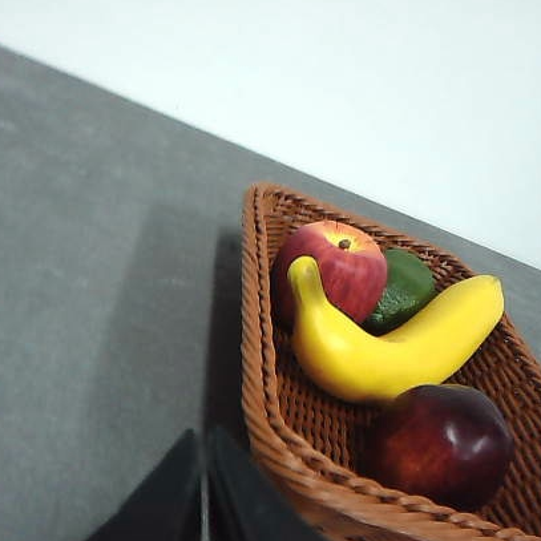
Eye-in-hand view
> Pushing it away from the image centre, which direction does the banana go: right or left?
Right
> If someone said the round glossy dark maroon plum is farther from the camera than the green fruit at pixel (410, 290), would they be wrong or right?
Wrong
> If you crop this photo from the top edge downward, is the round glossy dark maroon plum the last of the two to be cut away, compared with the green fruit at pixel (410, 290)?
Yes
> If the left side of the image is trimmed away right up to the gripper, is the round glossy dark maroon plum removed?
No
> To tow the banana toward the nearer side edge of the picture, do you pull it right?
Yes
